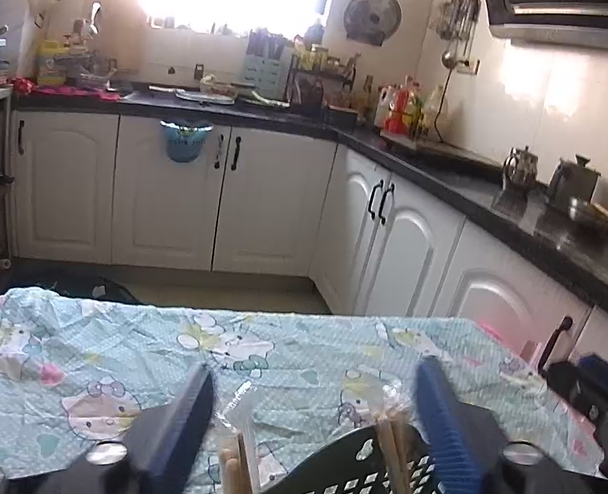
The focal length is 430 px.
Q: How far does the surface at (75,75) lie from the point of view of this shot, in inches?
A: 61.0
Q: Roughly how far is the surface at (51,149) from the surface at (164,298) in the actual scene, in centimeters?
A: 71.6
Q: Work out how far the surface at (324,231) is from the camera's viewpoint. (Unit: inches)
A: 67.2
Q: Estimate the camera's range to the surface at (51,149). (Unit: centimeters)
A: 134.5
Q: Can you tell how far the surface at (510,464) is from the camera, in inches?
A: 2.8
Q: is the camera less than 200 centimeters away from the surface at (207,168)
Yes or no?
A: Yes.
